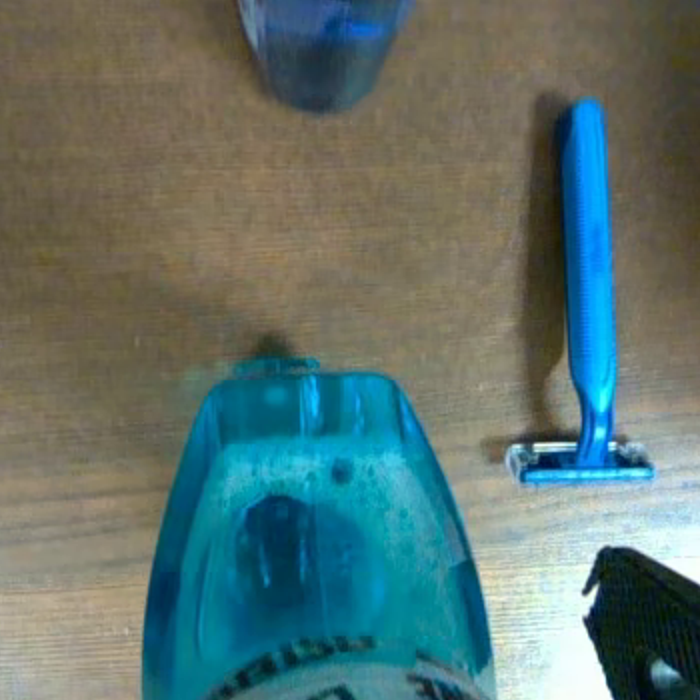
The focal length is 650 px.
| the blue razor L/R of the gripper | right |
| camera-to-blue razor distance | 19.0 cm |
